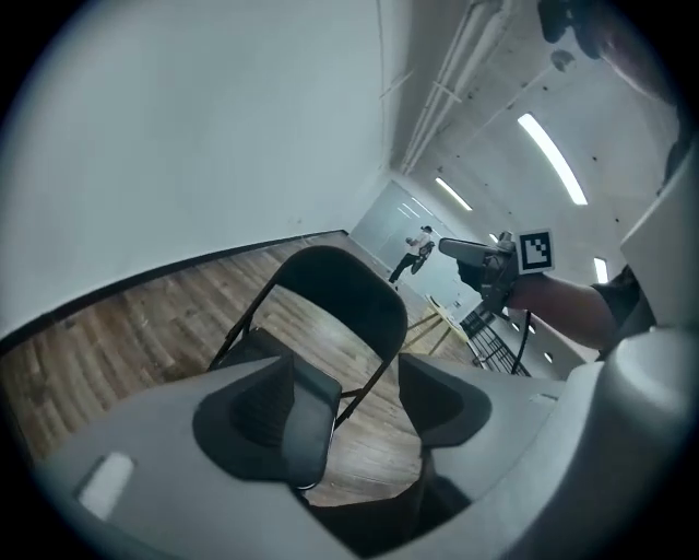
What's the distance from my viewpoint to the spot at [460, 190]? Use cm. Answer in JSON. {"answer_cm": 395.1}
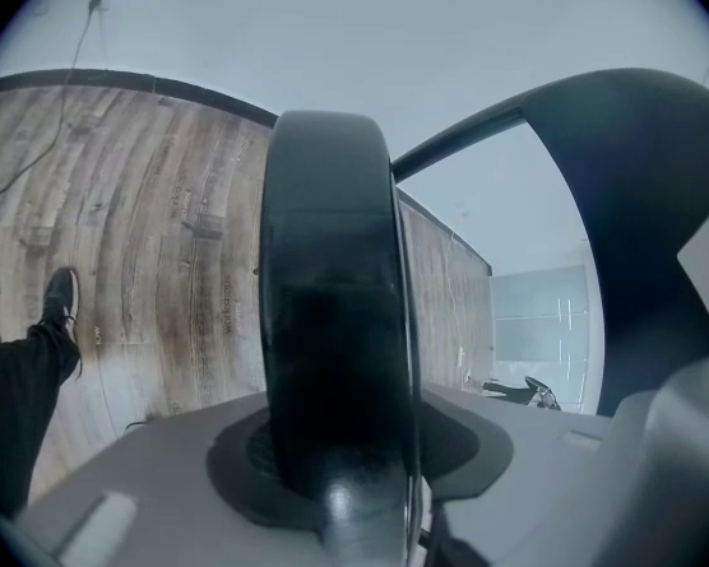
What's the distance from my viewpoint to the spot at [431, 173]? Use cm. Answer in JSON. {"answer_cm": 112.3}
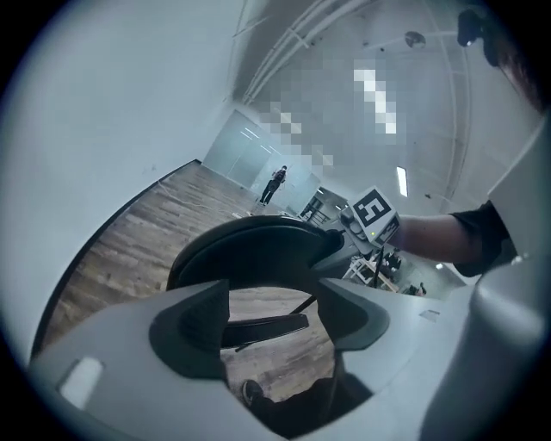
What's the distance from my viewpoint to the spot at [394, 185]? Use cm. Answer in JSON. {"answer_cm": 346.8}
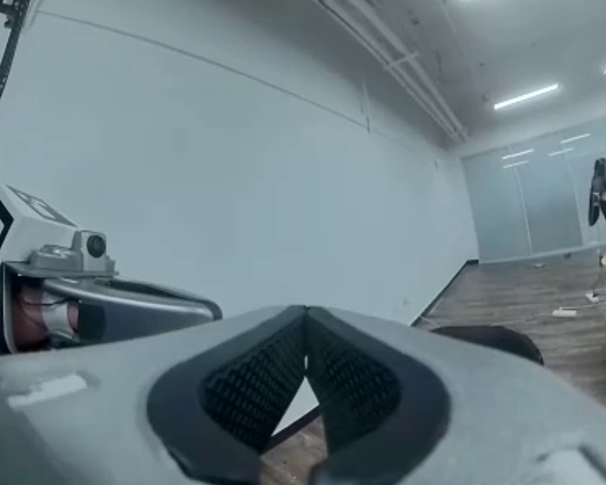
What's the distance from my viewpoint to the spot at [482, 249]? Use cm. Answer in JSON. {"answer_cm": 449.4}
